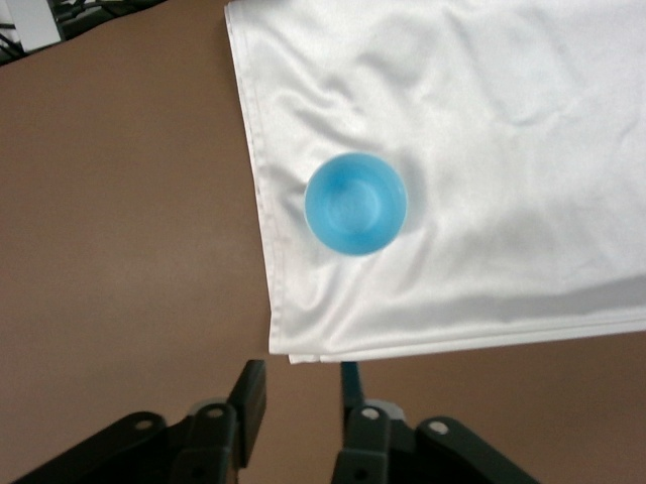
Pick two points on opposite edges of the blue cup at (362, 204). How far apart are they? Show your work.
Real span ≈ 7.9 cm
Edges: (305, 204), (406, 204)
Span in pixels = 406 - 305 = 101 px
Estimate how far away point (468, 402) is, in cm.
37.8
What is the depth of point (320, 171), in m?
0.31
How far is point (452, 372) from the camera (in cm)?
37.7
